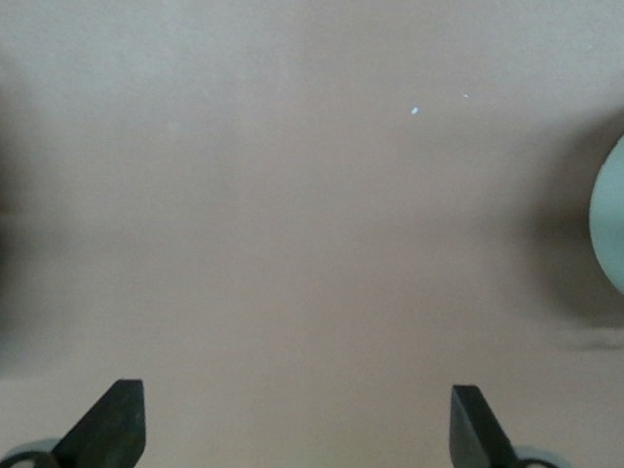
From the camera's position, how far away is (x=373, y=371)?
635mm

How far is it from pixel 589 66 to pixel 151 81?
46.0cm

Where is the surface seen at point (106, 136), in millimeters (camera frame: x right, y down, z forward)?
(-223, -107, 571)

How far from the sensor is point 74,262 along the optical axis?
24.24 inches

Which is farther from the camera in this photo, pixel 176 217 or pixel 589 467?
pixel 589 467

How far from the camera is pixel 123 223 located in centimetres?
59.9

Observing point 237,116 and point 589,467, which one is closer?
point 237,116

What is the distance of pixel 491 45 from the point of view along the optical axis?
0.522 meters

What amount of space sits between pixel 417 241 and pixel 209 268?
24.1 cm

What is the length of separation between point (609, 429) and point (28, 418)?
733 millimetres

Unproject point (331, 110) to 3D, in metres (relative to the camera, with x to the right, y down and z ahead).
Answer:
(0.021, -0.131, 0.550)

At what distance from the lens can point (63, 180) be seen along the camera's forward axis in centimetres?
58.8

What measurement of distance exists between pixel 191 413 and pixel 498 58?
0.550 metres

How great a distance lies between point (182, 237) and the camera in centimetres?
59.9

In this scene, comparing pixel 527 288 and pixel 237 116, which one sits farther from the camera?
pixel 527 288

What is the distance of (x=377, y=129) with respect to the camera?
553 mm

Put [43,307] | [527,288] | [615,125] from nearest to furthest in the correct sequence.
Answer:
[615,125]
[527,288]
[43,307]

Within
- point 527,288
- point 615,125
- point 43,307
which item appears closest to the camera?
point 615,125

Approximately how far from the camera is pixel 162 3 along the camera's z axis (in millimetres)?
528

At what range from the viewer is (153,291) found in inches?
24.42

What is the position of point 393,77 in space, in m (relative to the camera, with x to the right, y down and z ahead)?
(0.085, -0.164, 0.537)

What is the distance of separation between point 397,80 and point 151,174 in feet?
0.940

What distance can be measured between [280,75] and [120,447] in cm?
46.1
